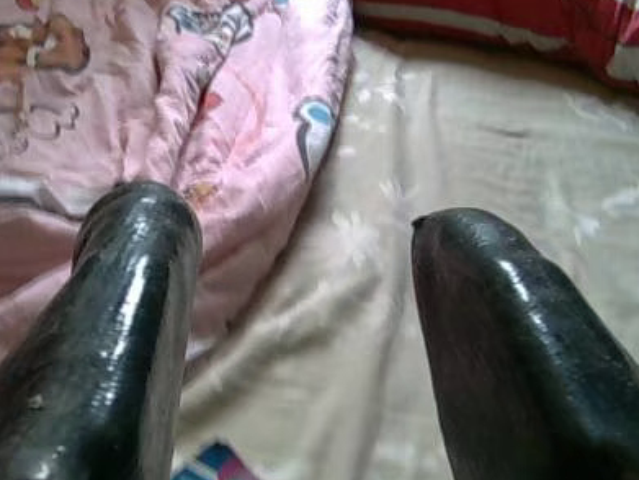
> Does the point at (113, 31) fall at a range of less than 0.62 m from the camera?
No
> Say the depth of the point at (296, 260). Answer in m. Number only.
0.574
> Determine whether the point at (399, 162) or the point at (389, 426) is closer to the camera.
point at (389, 426)
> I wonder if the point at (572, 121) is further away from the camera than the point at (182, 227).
Yes
